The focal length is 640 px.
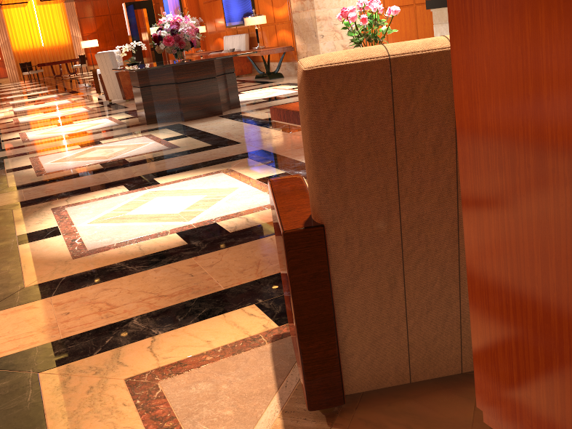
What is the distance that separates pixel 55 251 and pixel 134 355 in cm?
155

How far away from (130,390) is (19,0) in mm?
27124

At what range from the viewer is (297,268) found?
1.57 metres

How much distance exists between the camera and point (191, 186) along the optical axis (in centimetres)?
467

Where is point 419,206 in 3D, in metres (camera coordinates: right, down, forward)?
(0.32, -0.02, 1.55)

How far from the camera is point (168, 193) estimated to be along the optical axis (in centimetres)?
457

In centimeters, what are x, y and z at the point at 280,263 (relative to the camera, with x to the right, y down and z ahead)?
(-2, 15, 204)

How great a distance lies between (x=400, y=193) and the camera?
5.03 ft

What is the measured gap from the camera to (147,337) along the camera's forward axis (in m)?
2.40

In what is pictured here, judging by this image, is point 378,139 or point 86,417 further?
point 86,417

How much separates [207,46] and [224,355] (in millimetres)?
18144

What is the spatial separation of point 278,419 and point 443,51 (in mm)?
1067

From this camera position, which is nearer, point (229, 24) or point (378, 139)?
point (378, 139)

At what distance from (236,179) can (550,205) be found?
3919mm

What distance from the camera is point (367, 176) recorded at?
1505 millimetres

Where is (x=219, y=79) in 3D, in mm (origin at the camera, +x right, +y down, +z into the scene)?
(-884, -1804, 8588)

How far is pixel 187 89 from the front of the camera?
322 inches

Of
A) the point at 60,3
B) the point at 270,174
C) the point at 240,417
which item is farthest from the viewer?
the point at 60,3

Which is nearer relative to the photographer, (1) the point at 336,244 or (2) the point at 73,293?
(1) the point at 336,244

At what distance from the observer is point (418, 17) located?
14.1 meters

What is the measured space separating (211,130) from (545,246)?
654 centimetres

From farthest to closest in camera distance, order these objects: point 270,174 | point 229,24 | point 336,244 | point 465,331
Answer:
point 229,24 > point 270,174 > point 465,331 > point 336,244

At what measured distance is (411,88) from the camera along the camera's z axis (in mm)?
1429
